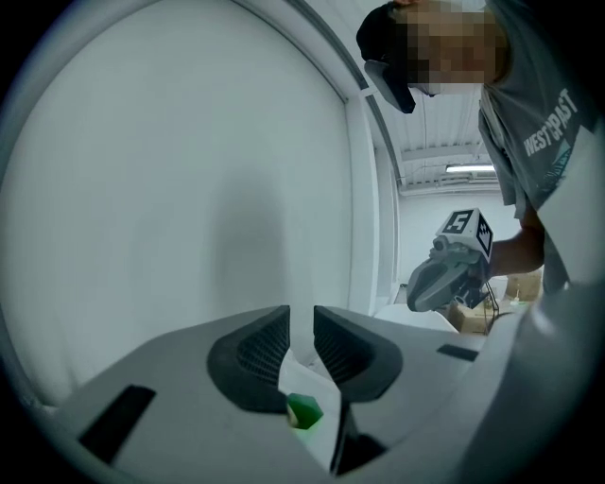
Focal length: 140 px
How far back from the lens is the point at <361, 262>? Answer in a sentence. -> Relative to the camera, the point at <361, 262> sits at a depth of 99.7 cm.
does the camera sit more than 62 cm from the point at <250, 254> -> no
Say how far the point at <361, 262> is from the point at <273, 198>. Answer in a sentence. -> The Euclidean distance from the point at <361, 262> to the point at <273, 198> measures 80.1 cm.
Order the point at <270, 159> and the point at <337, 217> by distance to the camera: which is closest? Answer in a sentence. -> Checking the point at <270, 159> against the point at <337, 217>, the one with less depth is the point at <270, 159>.
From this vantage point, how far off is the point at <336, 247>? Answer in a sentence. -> The depth of the point at <336, 247> is 84.8 cm.
